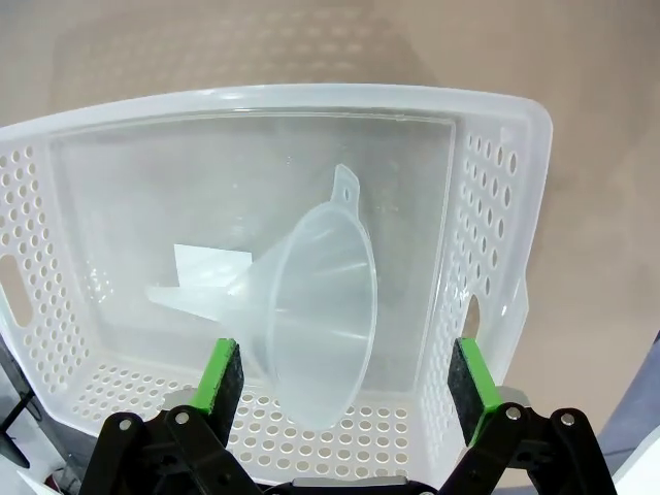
In this picture, how far from the camera is point [612, 307]?
[A] 7.8in [B] 13.4in
A
Next, the distance between point [612, 307] and point [98, 213].
[A] 13.9in [B] 36.5in [C] 22.5in
A
Estimate, in the real 3D scene, the distance from point [266, 185] to point [224, 84].
[A] 2.3in [B] 4.8in
A
What distance is point [266, 185] from the camera at?
[A] 27.3in [B] 14.5in [C] 7.7in [D] 51.6in
C
Find which of point [224, 84] and point [403, 383] lies farther from the camera.
[A] point [403, 383] [B] point [224, 84]
A
Please tell me the depth of point [573, 216] as seen from the camera.
[A] 7.0in [B] 4.4in
A
Q: distance between point [403, 383] and point [615, 328]?
[A] 6.3in [B] 13.1in
A
